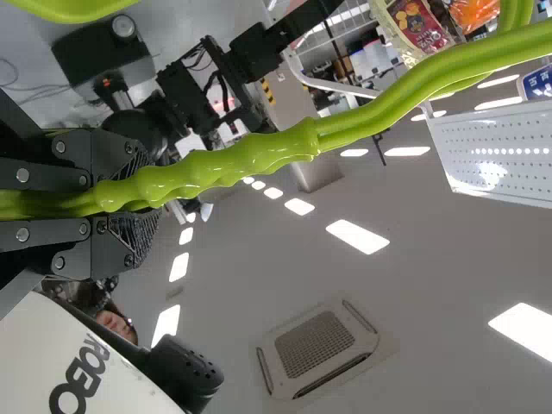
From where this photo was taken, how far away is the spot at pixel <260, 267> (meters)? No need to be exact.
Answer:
3.68 meters
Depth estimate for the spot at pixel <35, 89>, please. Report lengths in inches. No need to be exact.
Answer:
106 inches
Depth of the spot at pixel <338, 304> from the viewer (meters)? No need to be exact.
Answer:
2.57 meters
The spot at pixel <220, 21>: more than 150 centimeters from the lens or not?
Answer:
Yes
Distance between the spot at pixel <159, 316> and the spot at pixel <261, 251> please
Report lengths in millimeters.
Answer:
1345 millimeters
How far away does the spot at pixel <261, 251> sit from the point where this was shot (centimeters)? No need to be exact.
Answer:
402 centimeters
